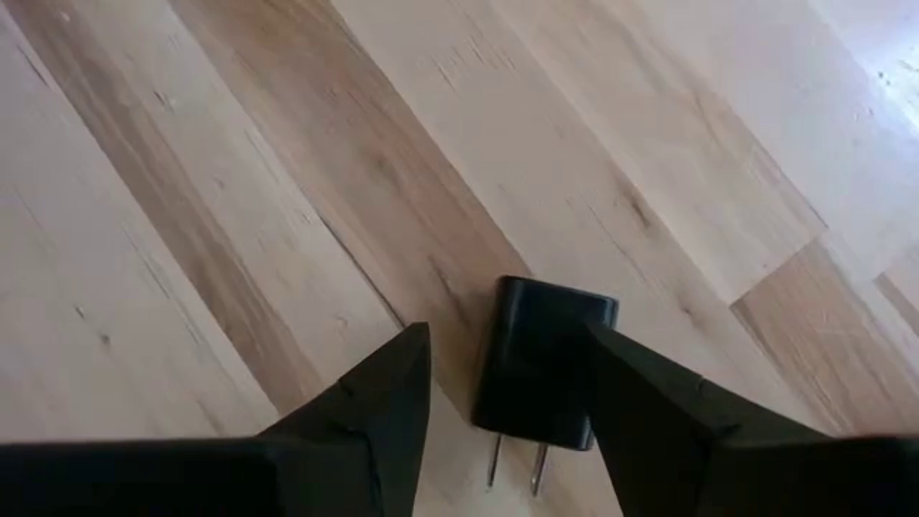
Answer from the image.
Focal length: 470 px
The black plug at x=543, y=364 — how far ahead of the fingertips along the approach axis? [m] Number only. 0.006
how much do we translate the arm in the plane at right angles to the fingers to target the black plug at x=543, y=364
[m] 0.008 right, 0.010 down
